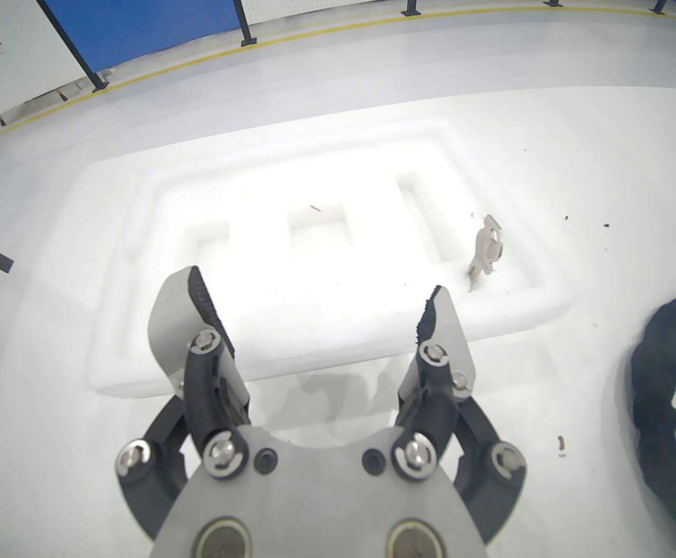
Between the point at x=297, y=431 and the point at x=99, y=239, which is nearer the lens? Going with the point at x=297, y=431.
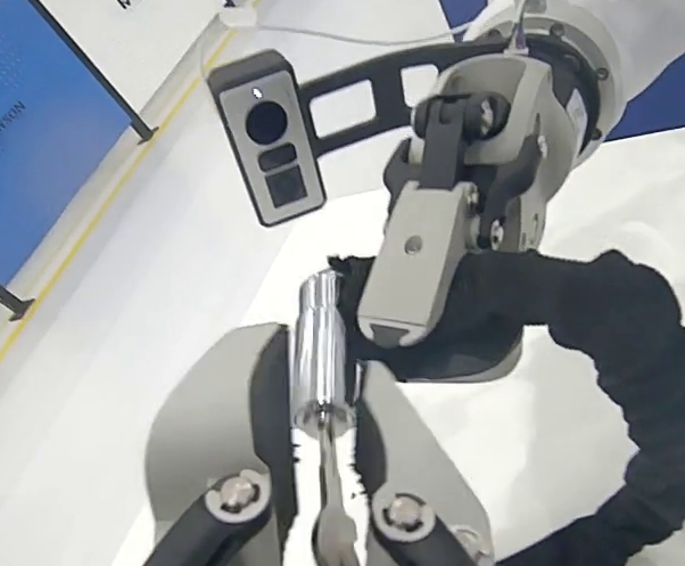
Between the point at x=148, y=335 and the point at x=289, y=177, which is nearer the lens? Going with the point at x=289, y=177.
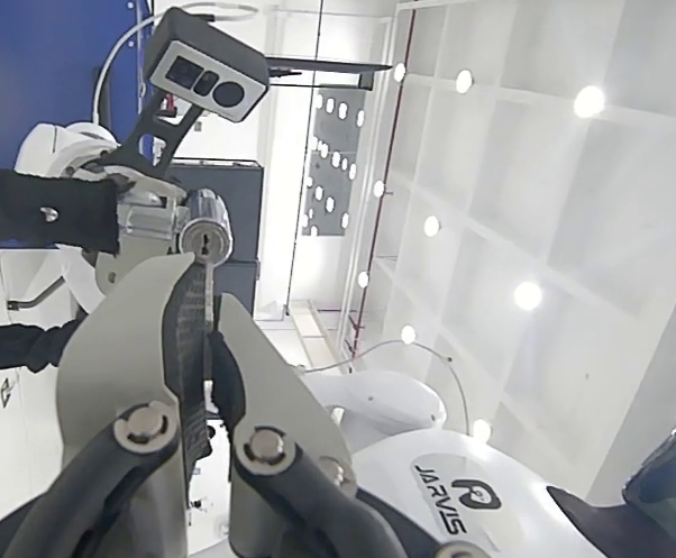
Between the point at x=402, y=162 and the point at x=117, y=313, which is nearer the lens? Going with the point at x=117, y=313.
